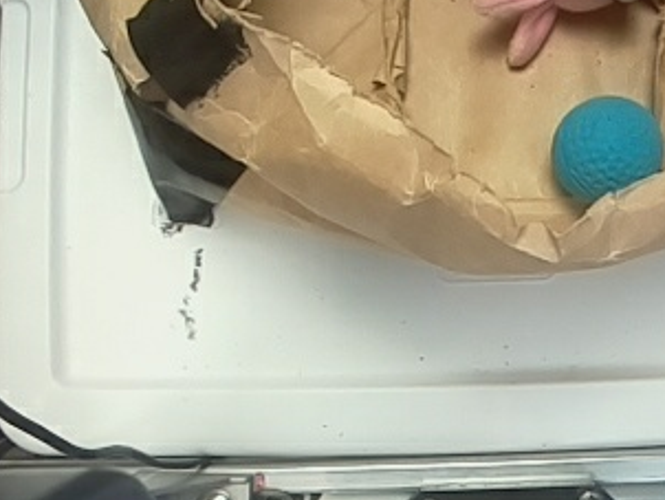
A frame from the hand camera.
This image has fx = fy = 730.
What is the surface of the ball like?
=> It has a bumpy, dimpled texture.
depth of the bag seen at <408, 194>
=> ~16.9 cm
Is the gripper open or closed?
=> I can't tell, because the gripper's fingers aren't clearly visible in the photo.
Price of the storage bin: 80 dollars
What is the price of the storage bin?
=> The storage bin's price is 80 dollars.
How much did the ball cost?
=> Can't tell from the photo.
